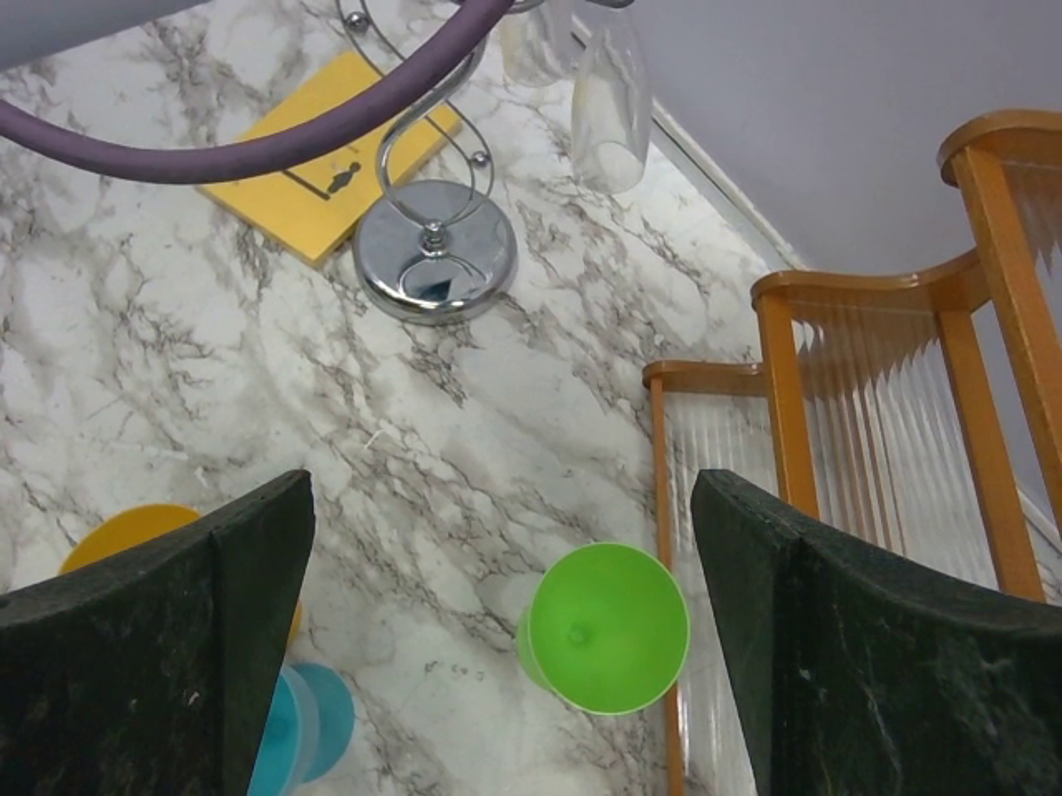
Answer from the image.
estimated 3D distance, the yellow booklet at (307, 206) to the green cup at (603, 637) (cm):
44.9
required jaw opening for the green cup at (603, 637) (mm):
82
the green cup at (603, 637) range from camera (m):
0.406
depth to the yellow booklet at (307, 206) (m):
0.592
